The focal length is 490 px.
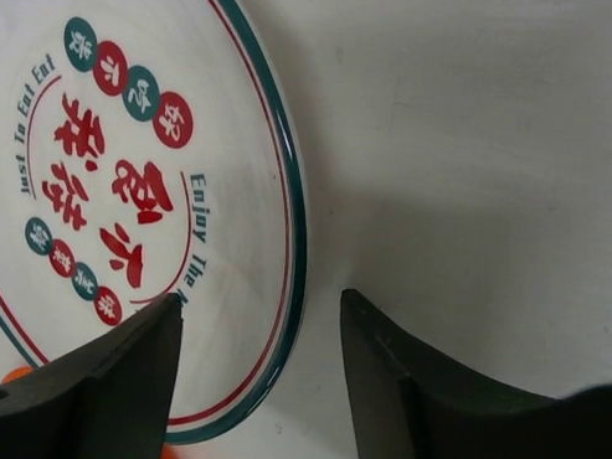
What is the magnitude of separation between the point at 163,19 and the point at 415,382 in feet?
0.445

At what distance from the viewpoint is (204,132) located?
160 mm

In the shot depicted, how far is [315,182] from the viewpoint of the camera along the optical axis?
5.72 inches

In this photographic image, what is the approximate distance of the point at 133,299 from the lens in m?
0.204

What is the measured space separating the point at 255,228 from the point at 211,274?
2.9 cm

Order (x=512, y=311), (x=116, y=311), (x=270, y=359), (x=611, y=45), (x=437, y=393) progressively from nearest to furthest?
(x=437, y=393), (x=611, y=45), (x=512, y=311), (x=270, y=359), (x=116, y=311)

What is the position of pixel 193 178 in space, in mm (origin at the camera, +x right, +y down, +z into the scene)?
(-39, -18, 168)

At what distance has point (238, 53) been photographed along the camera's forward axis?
14.5 centimetres

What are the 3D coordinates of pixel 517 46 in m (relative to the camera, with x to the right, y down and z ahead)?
(0.046, -0.040, 0.111)

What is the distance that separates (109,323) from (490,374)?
0.162 m

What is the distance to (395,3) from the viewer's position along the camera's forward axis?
12.0cm

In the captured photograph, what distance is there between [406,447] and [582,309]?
0.224ft

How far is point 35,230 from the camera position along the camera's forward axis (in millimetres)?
227

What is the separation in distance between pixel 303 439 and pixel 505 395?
0.123 m

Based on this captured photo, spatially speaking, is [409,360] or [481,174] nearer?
[409,360]

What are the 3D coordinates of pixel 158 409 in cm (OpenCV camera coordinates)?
(-3.6, 4.4, 11.7)

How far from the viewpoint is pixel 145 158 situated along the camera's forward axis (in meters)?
0.177

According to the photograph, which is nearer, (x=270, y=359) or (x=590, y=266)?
(x=590, y=266)

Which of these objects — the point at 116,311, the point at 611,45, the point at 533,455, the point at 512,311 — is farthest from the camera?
the point at 116,311

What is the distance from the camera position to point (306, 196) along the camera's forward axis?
5.78 inches

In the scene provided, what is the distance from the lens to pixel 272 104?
0.143 meters

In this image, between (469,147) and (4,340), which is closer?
(469,147)

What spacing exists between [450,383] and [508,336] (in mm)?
60
